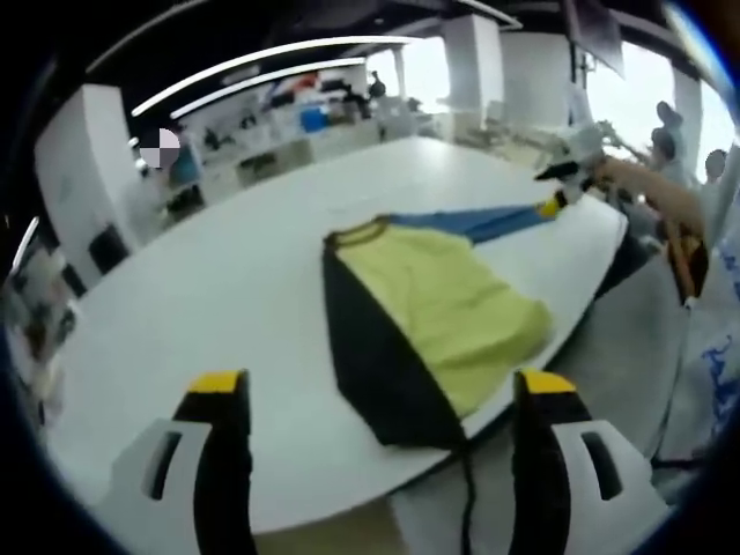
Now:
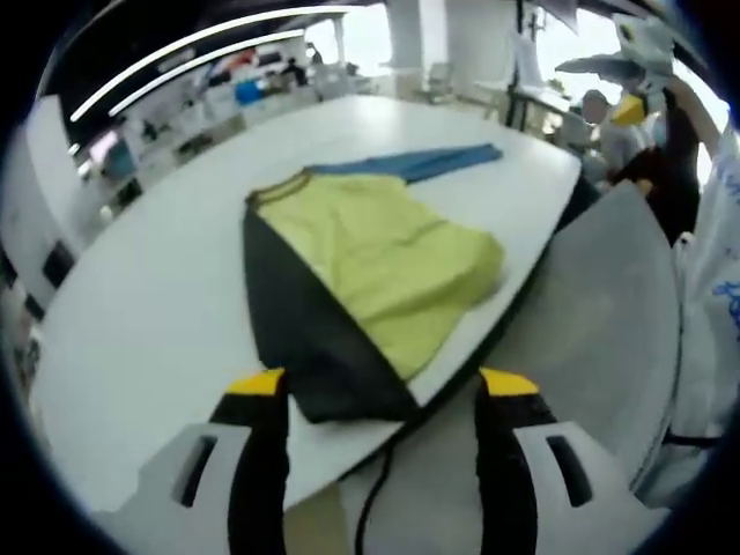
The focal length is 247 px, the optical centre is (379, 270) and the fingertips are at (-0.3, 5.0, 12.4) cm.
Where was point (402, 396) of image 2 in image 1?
[455, 430]
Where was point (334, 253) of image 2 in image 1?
[408, 305]
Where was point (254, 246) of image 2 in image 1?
[335, 286]
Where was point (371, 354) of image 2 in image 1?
[433, 392]
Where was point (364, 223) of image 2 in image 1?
[435, 280]
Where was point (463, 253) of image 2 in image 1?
[516, 318]
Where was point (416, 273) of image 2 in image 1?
[477, 331]
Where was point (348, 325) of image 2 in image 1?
[417, 366]
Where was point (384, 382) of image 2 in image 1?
[441, 416]
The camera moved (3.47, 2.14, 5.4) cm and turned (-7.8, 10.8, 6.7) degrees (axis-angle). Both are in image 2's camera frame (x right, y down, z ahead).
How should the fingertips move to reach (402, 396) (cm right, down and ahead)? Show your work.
Match in image 1: (455, 430)
Lens distortion: too large to triangulate
Depth ≈ 18.8 cm
Right of the camera ≈ 1.9 cm
Down from the camera ≈ 10.6 cm
Offset = (right, down, depth) − fingertips = (1.9, 10.6, 18.8) − (-0.3, 5.0, 12.4) = (2.2, 5.6, 6.4) cm
Would closing now pinch that exact spot? no
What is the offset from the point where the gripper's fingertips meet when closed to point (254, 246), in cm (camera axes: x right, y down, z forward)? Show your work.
Match in image 1: (335, 286)
Lens distortion: too large to triangulate
Depth ≈ 31.1 cm
Right of the camera ≈ -17.3 cm
Down from the camera ≈ -3.3 cm
Offset = (right, down, depth) − fingertips = (-17.3, -3.3, 31.1) − (-0.3, 5.0, 12.4) = (-17.0, -8.3, 18.7) cm
Would closing now pinch that exact spot? no
